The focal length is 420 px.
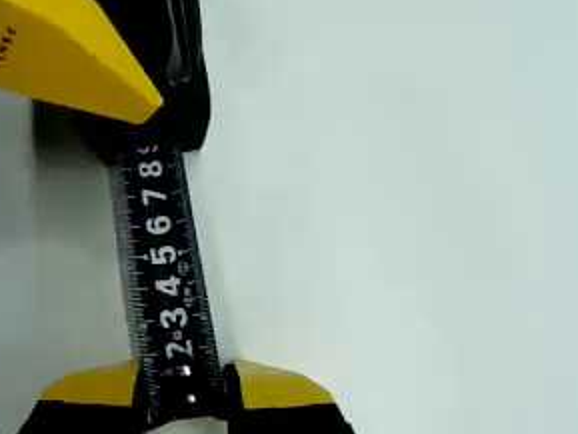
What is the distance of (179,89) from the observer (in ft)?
0.384

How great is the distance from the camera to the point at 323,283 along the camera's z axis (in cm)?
14.5

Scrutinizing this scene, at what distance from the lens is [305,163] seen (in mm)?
157

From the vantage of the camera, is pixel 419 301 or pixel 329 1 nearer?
pixel 419 301

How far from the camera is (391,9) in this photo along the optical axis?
0.626 feet

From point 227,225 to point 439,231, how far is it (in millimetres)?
81

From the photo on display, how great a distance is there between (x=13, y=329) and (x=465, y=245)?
17.0 cm

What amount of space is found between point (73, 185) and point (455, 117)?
16.1 centimetres

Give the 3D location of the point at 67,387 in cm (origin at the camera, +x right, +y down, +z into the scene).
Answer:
(-4.8, 4.1, 8.2)

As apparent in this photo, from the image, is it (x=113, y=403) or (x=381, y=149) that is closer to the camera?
(x=113, y=403)

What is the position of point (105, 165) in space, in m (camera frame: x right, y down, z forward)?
(-0.066, -0.018, 0.142)

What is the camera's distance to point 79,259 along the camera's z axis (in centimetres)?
13.3

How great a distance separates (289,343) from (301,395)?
0.142ft

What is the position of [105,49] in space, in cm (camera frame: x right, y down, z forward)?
(-3.9, -3.7, 8.2)

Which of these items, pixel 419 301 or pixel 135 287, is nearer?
pixel 135 287

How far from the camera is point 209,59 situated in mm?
165

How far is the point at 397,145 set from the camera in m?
0.166

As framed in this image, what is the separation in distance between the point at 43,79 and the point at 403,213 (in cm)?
12.9

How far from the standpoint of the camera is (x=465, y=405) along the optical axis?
0.460 ft

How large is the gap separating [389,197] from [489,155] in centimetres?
5.7

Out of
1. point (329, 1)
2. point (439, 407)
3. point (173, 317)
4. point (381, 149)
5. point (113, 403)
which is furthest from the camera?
point (329, 1)

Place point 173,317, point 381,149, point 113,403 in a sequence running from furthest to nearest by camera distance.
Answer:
point 381,149
point 173,317
point 113,403

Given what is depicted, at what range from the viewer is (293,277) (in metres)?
0.144
